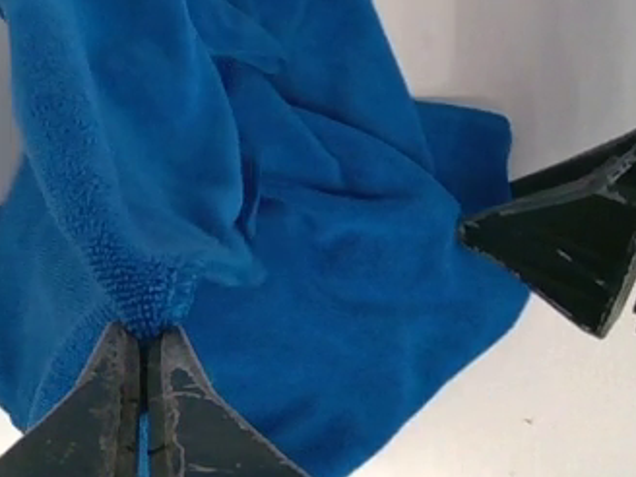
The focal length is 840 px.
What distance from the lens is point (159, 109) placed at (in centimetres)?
30.4

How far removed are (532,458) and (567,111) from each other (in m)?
0.18

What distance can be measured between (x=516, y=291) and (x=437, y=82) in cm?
10.9

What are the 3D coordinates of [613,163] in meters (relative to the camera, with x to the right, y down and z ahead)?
(0.107, -0.028, 0.338)

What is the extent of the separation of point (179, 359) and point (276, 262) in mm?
252

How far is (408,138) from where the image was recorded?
400 mm

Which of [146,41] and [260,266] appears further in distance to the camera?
[260,266]

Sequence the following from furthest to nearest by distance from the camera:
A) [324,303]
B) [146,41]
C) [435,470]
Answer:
1. [435,470]
2. [324,303]
3. [146,41]

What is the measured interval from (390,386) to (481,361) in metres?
0.06

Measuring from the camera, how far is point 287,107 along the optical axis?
0.37 m

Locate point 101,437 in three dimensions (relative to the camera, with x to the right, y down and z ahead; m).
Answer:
(-0.024, 0.022, 0.089)

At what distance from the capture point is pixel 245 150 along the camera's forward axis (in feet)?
1.19

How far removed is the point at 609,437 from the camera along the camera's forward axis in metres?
0.47

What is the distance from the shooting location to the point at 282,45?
1.228 feet

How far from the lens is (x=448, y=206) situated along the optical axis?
401 millimetres

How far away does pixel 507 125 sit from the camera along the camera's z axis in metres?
0.43

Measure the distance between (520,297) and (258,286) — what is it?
0.13 meters

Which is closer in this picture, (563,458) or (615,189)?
(615,189)

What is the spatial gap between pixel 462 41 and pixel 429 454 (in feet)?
0.67

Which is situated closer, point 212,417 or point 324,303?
point 212,417

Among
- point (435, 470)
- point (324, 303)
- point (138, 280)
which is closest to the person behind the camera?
point (138, 280)

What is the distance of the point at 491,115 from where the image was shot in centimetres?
42.5

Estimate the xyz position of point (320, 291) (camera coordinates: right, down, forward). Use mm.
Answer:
(-1, 24, 383)
